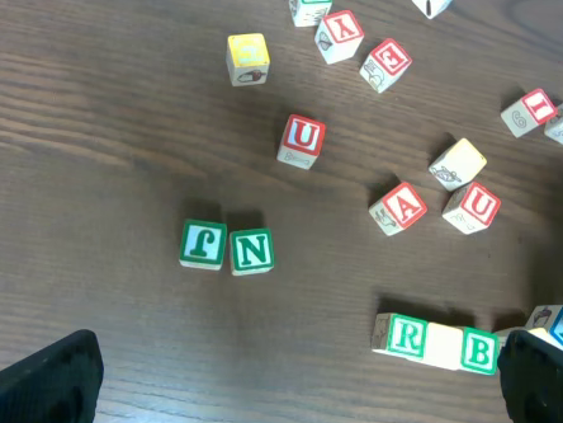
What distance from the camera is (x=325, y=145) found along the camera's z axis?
0.363 meters

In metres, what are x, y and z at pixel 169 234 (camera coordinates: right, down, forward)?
(-0.086, 0.018, 0.322)

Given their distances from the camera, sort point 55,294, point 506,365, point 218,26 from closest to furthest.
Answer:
point 506,365 → point 55,294 → point 218,26

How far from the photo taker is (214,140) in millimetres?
348

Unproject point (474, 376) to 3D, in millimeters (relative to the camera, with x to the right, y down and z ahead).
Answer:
(160, 137, 334)

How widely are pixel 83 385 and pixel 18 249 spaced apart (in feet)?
0.833

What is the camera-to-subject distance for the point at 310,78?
0.378m

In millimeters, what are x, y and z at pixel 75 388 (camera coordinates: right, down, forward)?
(-45, 38, 90)

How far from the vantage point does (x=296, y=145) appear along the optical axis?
32.5 centimetres

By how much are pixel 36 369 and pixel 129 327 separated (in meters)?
0.237

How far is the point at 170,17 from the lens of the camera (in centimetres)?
37.1

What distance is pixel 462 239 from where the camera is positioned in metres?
0.363

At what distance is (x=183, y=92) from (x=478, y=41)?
312 mm

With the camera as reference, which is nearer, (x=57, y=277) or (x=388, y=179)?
(x=57, y=277)

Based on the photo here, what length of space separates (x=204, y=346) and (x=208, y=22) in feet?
0.920

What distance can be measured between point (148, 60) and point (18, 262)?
0.190m

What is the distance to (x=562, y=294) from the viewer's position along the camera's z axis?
36.7cm

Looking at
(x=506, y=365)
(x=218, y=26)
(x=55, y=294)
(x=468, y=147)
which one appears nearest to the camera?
(x=506, y=365)

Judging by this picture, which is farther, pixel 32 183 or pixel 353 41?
pixel 353 41

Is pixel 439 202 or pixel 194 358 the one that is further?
pixel 439 202

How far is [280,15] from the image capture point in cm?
39.1

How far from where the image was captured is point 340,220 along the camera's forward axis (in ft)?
1.143

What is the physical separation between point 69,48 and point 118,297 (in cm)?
21.1
